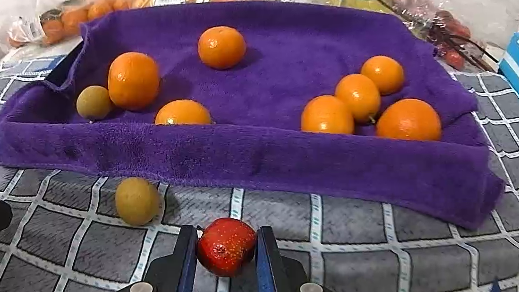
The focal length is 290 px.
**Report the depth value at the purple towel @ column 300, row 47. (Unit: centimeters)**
Roughly 26.2 cm

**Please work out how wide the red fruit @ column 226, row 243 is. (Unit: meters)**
Roughly 0.021 m

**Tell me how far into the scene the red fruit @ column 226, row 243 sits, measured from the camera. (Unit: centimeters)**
Roughly 10.8 cm

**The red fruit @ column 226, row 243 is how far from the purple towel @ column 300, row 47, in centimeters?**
Roughly 22.2 cm

